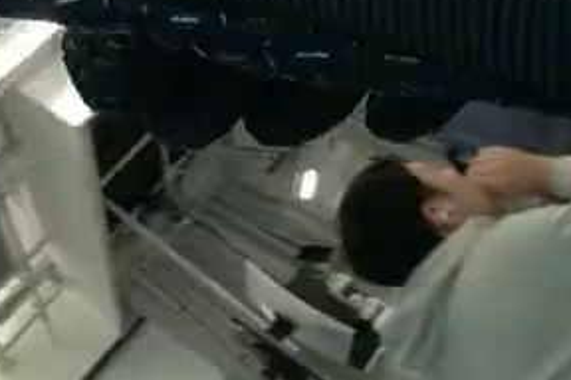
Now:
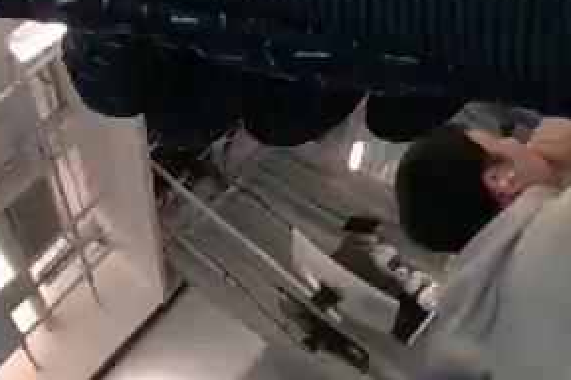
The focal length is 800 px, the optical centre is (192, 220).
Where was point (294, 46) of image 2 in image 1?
on the gripper
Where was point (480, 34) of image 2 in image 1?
on the gripper
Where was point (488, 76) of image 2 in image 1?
on the gripper
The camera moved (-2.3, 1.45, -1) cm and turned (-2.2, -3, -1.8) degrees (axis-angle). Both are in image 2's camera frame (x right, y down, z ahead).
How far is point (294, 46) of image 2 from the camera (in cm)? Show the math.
Same point in image 1: it moves with the camera, so can't triangulate
Estimated depth ≈ 7.3 cm
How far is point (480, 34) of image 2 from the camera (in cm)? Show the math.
Same point in image 1: it moves with the camera, so can't triangulate
Estimated depth ≈ 6.5 cm
